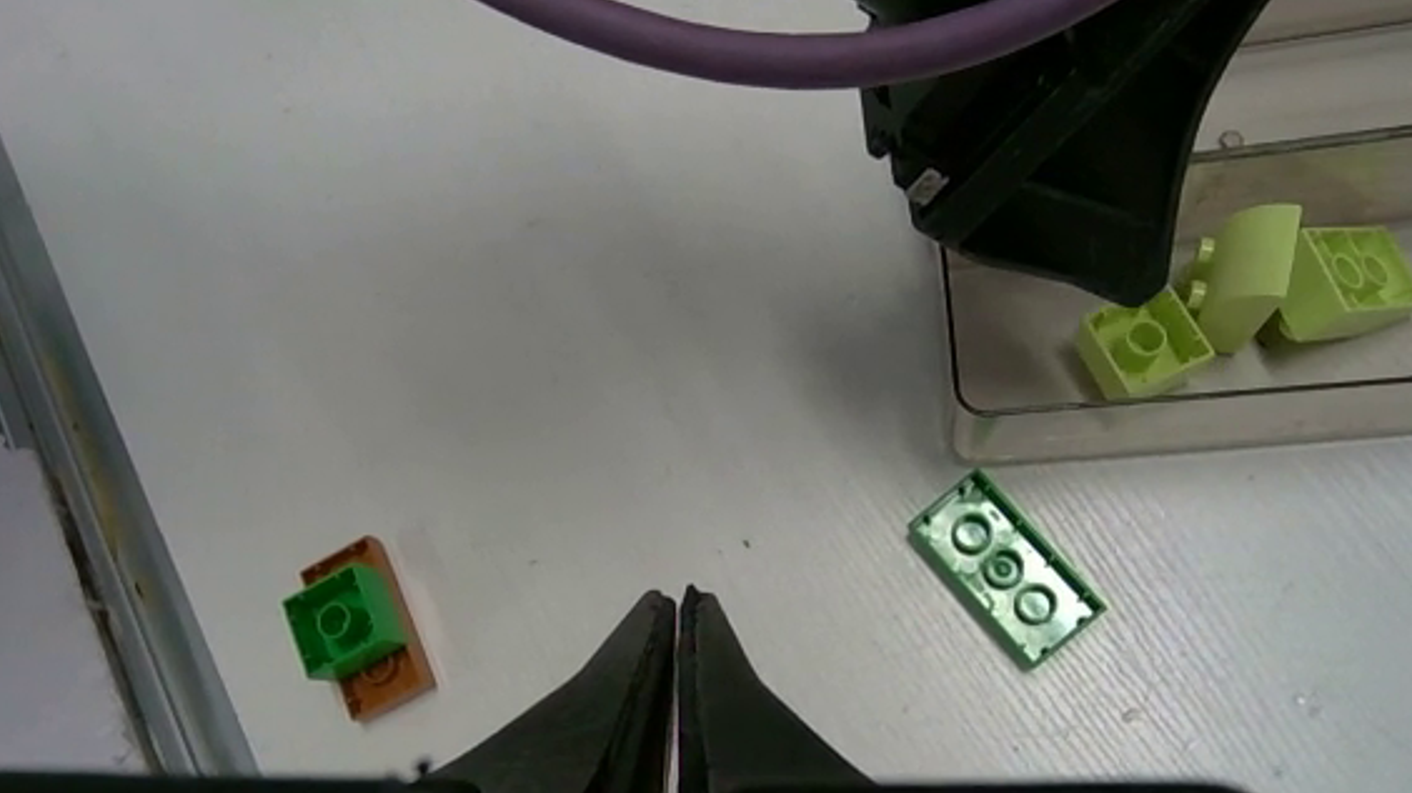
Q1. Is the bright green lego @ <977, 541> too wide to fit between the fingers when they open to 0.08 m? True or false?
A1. false

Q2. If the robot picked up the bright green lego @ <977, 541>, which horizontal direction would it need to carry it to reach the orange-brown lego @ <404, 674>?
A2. left

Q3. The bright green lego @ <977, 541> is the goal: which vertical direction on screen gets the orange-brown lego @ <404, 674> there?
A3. up

